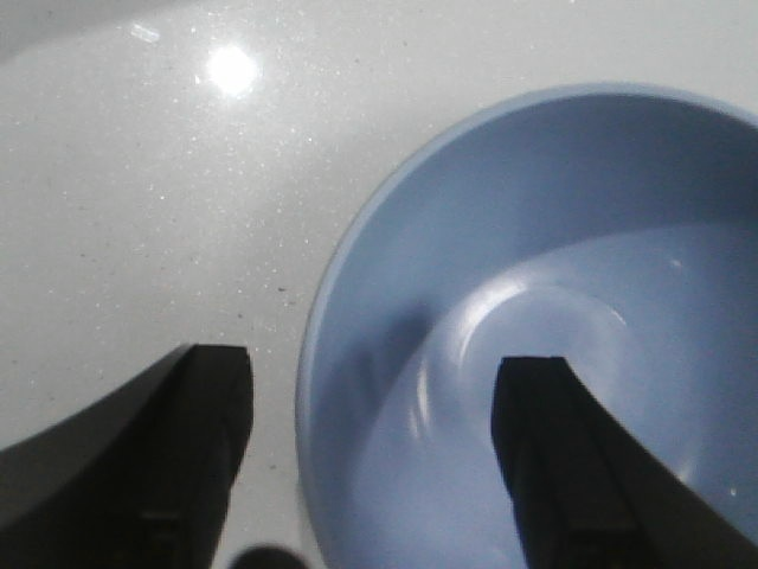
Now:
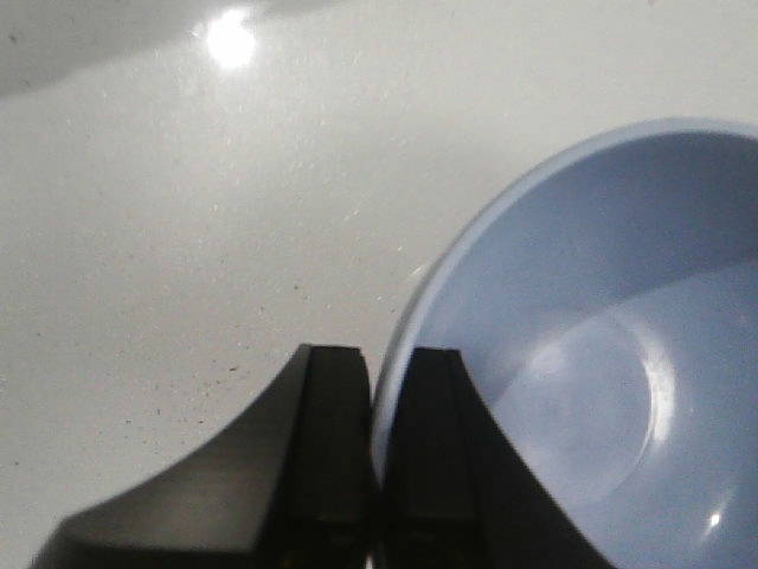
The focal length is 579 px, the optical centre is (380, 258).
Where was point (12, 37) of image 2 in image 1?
out of view
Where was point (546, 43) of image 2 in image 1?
out of view
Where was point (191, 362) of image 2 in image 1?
hidden
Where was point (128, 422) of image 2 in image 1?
hidden
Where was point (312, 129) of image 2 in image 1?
[302, 96]
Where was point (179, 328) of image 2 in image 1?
[144, 334]
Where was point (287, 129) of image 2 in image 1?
[273, 97]
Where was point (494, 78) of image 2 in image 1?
[518, 34]
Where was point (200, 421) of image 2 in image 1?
hidden
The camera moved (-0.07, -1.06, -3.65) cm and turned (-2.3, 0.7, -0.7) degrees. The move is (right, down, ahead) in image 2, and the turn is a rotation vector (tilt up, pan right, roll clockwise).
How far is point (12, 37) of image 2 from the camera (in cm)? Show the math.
Match in image 1: out of view, so can't triangulate
Depth by eye ~ 22.1 cm
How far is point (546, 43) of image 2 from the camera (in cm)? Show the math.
Match in image 1: out of view, so can't triangulate
Depth by eye ~ 22.1 cm
